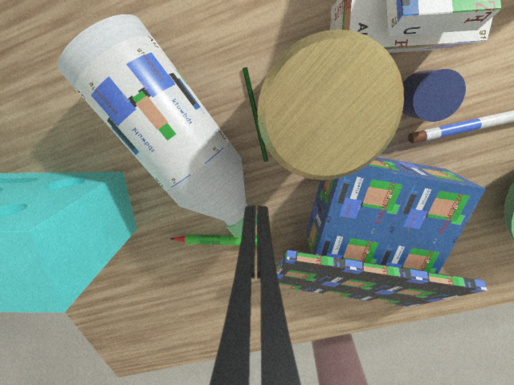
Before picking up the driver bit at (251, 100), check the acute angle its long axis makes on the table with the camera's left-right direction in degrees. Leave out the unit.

77

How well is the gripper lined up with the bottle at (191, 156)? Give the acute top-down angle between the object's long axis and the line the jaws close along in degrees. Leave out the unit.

55

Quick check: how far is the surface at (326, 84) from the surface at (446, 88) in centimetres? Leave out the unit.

13.6

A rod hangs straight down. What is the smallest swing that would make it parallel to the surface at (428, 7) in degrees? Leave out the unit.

63

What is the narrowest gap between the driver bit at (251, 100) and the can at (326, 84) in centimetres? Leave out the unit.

0.6

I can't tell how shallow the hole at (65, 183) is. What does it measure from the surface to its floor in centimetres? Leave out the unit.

0.7

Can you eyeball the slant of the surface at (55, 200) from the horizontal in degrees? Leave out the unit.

90

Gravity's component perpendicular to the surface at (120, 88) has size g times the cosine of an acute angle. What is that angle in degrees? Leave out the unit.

9

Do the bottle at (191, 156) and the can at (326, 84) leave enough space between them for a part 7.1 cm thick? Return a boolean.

false

